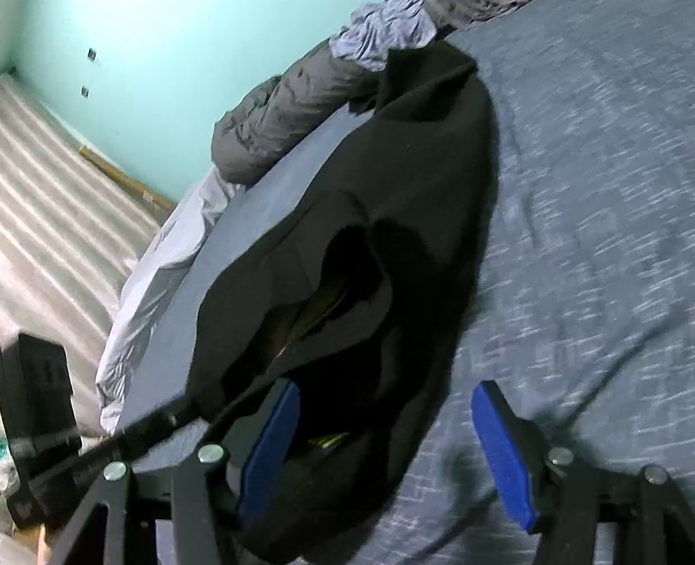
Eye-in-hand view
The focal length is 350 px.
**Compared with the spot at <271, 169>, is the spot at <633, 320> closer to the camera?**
yes

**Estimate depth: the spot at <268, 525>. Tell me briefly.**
That's 13.1 cm.

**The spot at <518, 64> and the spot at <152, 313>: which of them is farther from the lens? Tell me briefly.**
Farther: the spot at <152, 313>

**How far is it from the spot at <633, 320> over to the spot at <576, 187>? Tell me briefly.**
Just about 9.4 cm.

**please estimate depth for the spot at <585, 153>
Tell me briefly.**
17.2 cm, roughly.

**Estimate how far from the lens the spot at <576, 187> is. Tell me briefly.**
I'd estimate 16.7 cm.

